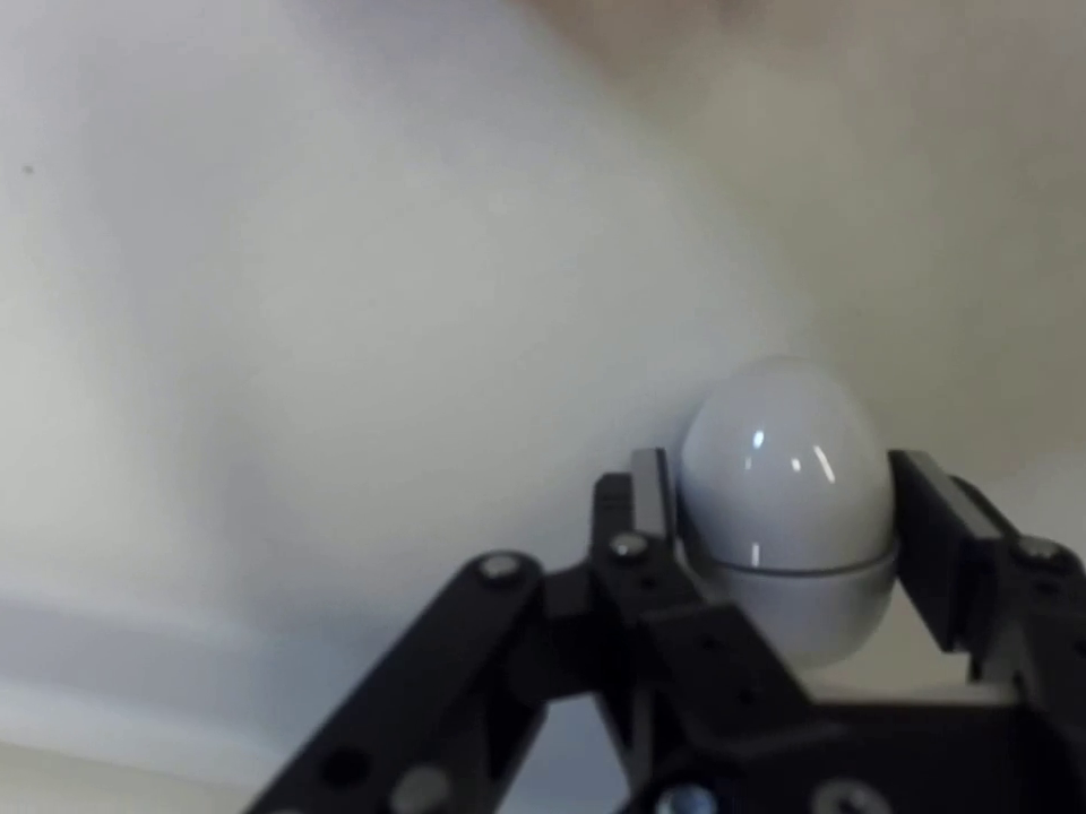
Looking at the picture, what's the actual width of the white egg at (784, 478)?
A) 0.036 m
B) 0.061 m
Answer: A)
